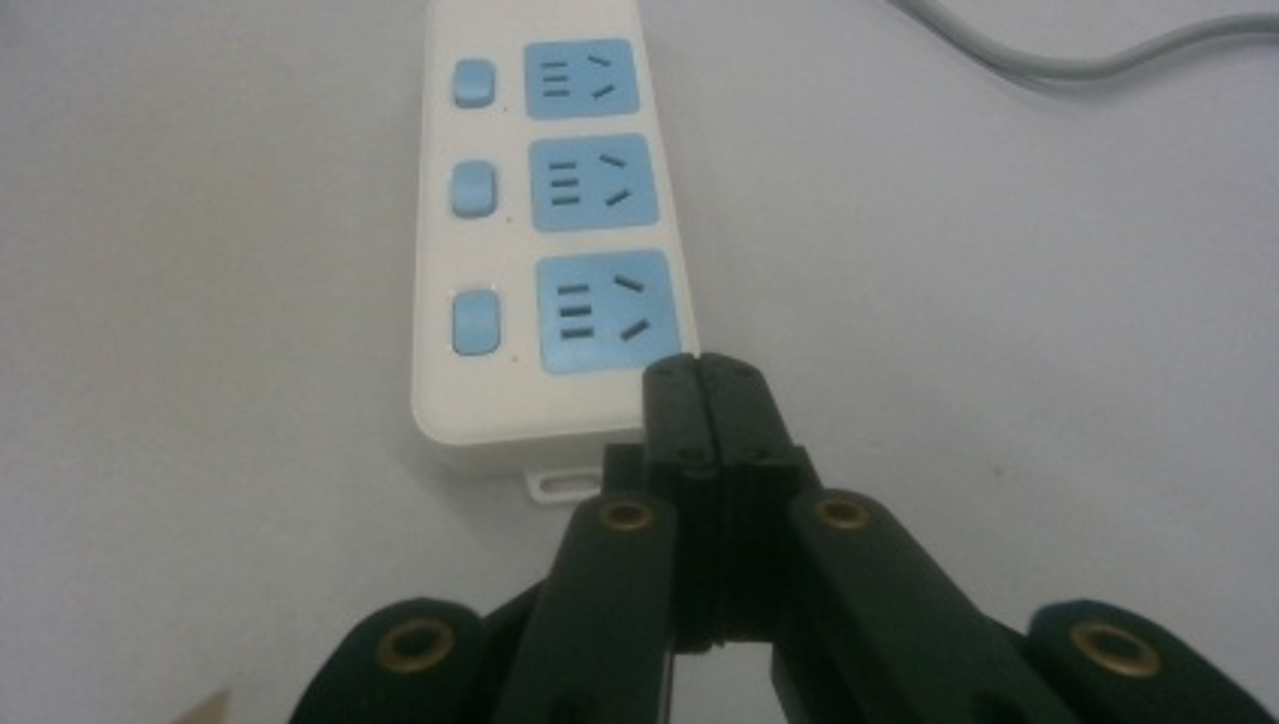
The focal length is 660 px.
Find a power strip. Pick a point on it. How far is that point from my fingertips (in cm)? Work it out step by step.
Where the fingertips would meet: pixel (690, 399), depth ≈ 11.2 cm
Power strip: pixel (553, 282), depth ≈ 17.0 cm
Forward = object depth − fingertip depth = 17.0 − 11.2 = 5.8 cm
Right of the fingertips ≈ -3.1 cm
Down from the fingertips ≈ -2.7 cm
Straight-line distance = √(forward² + right² + down²) = √(5.8² + (-3.1)² + (-2.7)²) = 7.1 cm
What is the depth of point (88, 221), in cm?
20.8
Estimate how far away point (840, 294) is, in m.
0.21
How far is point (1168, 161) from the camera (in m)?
0.24
